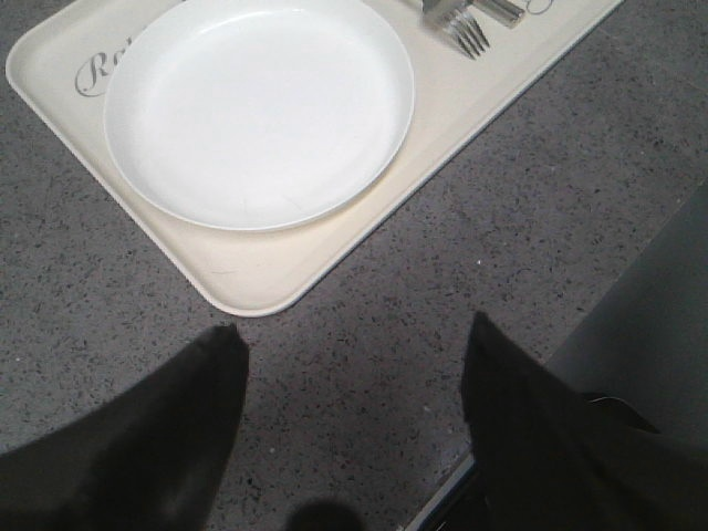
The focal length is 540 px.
how far apart the point at <17, 196> and the point at <502, 81>
(1) 30.4 cm (2) 54.1 cm
1

Is the point at <404, 253> located more distant from the camera compared to the point at <450, 20>?
(1) No (2) Yes
1

Who's closer to the camera, the point at <230, 69> or the point at <492, 226>?
(1) the point at <230, 69> (2) the point at <492, 226>
2

Find the depth of the point at <663, 50>.
(1) 22.1 cm (2) 34.7 cm
2

